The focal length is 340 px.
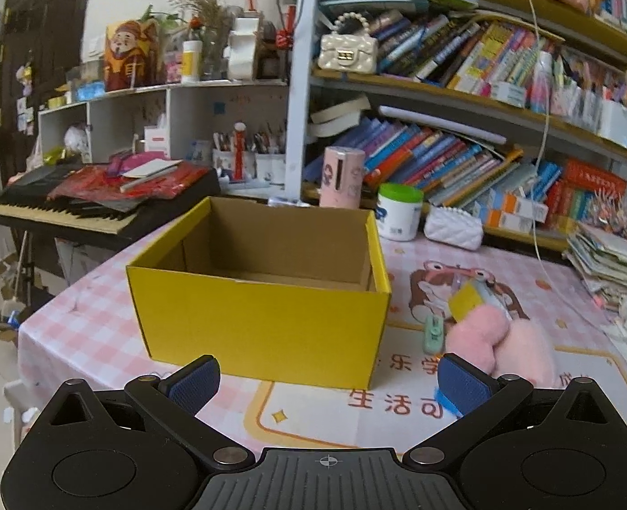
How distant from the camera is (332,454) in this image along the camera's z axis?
5.9 centimetres

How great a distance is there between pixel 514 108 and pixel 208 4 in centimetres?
86.3

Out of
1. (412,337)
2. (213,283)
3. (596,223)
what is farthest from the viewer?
(596,223)

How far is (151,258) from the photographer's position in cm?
32.2

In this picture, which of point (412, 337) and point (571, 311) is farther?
point (571, 311)

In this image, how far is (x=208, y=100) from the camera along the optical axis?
1.037 metres

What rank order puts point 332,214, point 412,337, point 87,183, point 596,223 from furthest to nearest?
1. point 87,183
2. point 596,223
3. point 332,214
4. point 412,337

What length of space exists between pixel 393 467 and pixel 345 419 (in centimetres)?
26.4

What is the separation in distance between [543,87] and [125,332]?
36.98 inches

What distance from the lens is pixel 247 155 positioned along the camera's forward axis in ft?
3.261

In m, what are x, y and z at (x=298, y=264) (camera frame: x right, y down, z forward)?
(-0.024, 0.014, 0.512)

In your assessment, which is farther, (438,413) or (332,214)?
(332,214)

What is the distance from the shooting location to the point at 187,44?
77.3cm

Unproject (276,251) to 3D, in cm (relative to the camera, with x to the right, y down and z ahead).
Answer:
(-5.6, -0.6, 50.5)

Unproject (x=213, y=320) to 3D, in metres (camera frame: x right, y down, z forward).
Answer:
(-0.095, 0.061, 0.302)

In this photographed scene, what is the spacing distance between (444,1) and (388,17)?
139 mm

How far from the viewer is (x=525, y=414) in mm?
74

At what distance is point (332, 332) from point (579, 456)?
0.253m

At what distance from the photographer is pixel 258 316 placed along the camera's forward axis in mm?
294

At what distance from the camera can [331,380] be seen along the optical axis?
1.049ft

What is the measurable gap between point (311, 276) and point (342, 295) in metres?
0.247

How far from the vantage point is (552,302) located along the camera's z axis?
0.504 metres

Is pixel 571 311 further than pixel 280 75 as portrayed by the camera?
No
